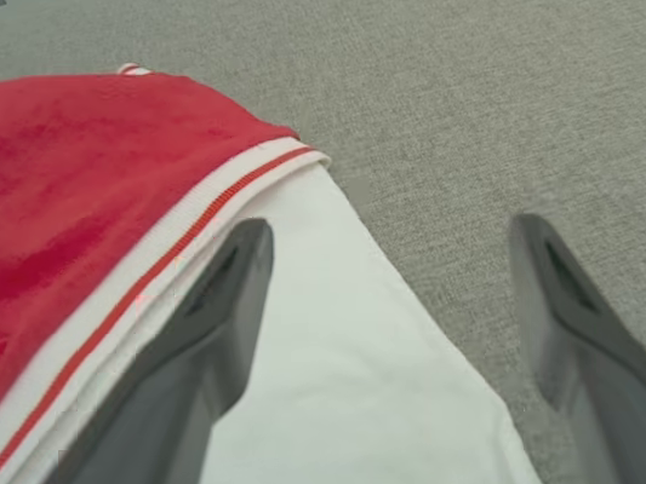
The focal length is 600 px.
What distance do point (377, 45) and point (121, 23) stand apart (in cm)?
14.3

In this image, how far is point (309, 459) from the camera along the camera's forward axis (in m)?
0.15

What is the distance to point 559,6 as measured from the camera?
0.833 feet

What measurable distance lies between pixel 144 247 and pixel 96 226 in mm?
20

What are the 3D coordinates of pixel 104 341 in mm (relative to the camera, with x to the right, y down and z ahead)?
(-57, 26, 166)

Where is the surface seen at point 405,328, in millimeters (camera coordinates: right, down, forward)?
(23, 23, 164)

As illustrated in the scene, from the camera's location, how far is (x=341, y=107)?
22.8 centimetres

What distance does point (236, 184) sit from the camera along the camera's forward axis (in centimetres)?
18.7

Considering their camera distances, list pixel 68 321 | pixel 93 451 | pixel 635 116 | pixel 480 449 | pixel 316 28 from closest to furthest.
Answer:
pixel 93 451 → pixel 480 449 → pixel 68 321 → pixel 635 116 → pixel 316 28

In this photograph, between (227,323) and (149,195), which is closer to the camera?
(227,323)

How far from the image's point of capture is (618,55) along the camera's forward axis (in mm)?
224

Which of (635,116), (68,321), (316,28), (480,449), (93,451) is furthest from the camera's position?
(316,28)

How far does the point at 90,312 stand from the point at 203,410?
0.10m

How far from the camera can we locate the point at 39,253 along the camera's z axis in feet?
0.60

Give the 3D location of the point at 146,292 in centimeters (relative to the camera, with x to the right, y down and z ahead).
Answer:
(-4.9, 1.4, 17.2)

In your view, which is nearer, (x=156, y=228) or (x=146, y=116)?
(x=156, y=228)

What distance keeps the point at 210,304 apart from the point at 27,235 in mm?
124

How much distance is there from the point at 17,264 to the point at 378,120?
0.13 metres

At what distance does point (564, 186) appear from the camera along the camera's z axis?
7.30 inches

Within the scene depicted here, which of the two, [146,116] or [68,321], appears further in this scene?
[146,116]

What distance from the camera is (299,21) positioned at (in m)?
0.28

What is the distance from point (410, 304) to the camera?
0.551 ft

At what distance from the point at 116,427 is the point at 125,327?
0.10m
